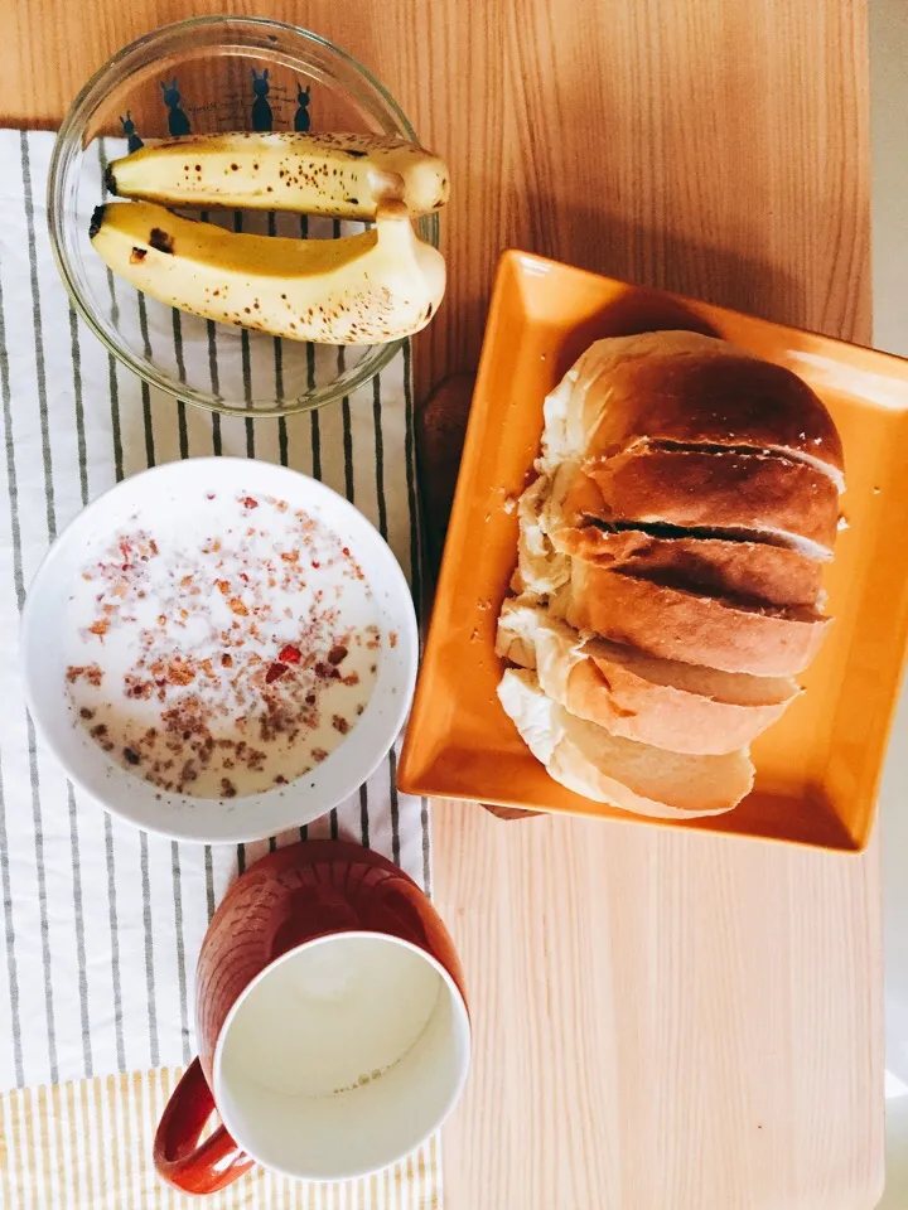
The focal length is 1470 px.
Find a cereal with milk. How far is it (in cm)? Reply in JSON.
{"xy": [225, 647], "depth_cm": 62.3}
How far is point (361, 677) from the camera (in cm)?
62.7
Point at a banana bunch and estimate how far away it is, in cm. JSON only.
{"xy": [279, 266], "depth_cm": 58.0}
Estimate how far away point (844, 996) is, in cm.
71.1
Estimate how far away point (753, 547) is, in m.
0.590
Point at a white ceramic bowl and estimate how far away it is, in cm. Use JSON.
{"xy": [149, 514], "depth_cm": 60.8}
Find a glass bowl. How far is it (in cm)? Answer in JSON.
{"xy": [211, 103], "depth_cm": 62.7}
